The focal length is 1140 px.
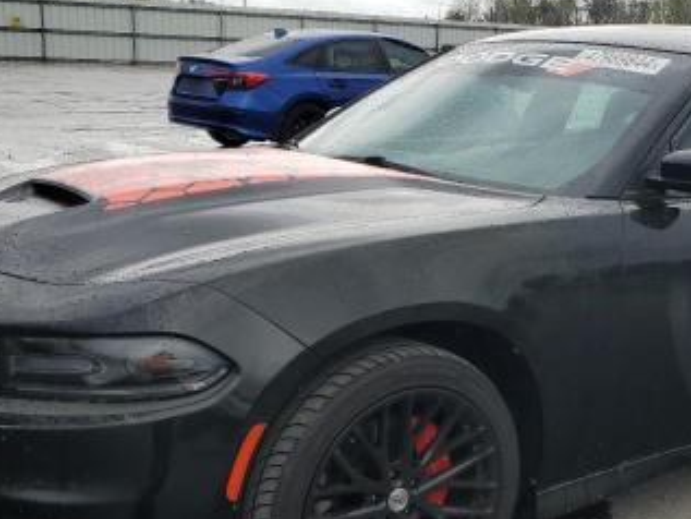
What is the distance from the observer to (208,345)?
94.9 inches

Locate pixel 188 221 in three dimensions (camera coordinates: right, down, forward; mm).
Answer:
(-368, -88, 2771)

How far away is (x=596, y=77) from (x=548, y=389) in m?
1.13

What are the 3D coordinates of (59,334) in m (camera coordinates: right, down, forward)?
(-0.59, 0.16, 2.43)

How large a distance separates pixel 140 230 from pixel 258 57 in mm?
10094

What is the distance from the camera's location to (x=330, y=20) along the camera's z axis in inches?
1580

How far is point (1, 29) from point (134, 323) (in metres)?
34.8

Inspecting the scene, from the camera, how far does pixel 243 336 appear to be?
2432 mm

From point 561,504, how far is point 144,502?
1232 mm

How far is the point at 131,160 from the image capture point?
348cm

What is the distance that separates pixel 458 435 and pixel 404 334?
0.97 ft

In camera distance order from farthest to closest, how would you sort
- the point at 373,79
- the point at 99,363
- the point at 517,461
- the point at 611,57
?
the point at 373,79, the point at 611,57, the point at 517,461, the point at 99,363

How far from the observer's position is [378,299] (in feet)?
8.51

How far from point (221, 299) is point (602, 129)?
4.64ft

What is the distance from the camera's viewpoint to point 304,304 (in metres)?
2.51

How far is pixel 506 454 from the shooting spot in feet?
9.42

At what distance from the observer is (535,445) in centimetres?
298

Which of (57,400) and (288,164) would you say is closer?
(57,400)

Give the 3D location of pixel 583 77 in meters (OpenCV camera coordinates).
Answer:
(0.75, -0.57, 3.57)

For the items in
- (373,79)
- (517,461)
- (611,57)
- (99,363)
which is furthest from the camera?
(373,79)

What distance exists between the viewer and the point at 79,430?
2.36 metres

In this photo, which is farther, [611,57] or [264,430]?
[611,57]

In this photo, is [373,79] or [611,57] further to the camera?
[373,79]
